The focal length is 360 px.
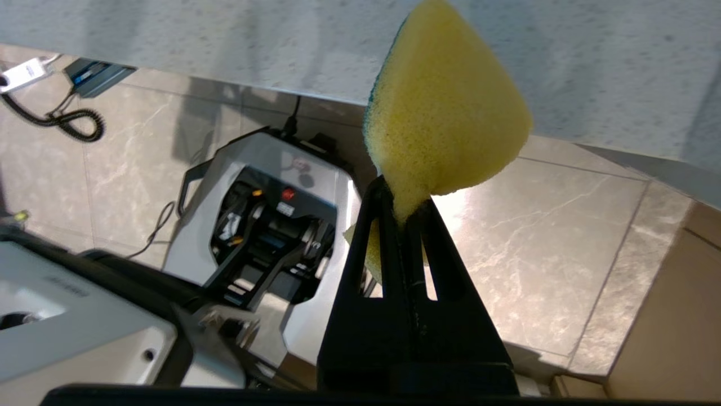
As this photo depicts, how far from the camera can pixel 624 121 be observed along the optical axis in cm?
20.3

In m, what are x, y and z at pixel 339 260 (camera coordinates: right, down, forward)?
(-0.064, 0.162, 1.052)

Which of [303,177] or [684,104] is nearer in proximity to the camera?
[684,104]

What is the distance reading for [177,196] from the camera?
4.718ft

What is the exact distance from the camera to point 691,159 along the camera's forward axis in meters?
0.20

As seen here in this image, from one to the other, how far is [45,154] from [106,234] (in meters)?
0.41

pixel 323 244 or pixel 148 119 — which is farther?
pixel 148 119

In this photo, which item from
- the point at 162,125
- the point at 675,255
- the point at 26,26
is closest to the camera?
the point at 26,26

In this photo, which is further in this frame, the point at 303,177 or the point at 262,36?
the point at 303,177

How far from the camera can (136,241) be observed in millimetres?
1540

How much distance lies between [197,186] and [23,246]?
0.78 m

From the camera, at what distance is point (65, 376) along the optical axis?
261 millimetres

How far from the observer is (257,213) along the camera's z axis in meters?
1.06

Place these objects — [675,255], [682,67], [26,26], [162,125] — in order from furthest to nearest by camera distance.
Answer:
1. [162,125]
2. [675,255]
3. [26,26]
4. [682,67]

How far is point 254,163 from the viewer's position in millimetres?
1031

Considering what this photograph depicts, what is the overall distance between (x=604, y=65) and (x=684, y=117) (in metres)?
0.05

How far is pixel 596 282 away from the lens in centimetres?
108.2

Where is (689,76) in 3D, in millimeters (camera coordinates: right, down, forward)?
(171, -66, 191)

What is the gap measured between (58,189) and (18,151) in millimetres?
227

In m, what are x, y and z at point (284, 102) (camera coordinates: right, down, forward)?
(-0.261, -0.339, 1.238)

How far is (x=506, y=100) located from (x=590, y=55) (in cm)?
12.4

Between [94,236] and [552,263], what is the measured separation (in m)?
1.81

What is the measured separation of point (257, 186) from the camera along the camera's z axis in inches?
41.14
